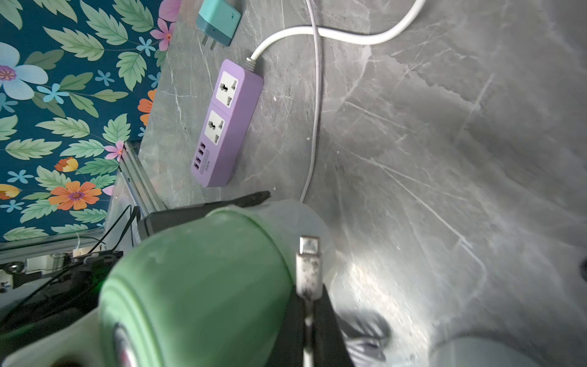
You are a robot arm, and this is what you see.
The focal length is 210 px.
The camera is 19.6 centimetres above the table.
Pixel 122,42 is 4.4 centimetres above the table.
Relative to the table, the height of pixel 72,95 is 10.0 centimetres.
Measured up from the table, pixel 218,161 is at 2.4 centimetres.
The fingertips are 11.6 centimetres off the table.
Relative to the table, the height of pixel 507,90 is 0.0 centimetres.
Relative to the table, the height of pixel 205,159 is 3.0 centimetres.
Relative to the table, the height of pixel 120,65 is 4.0 centimetres.
